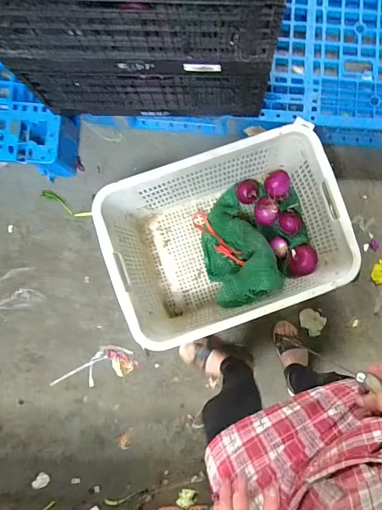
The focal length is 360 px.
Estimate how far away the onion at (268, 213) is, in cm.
112.3
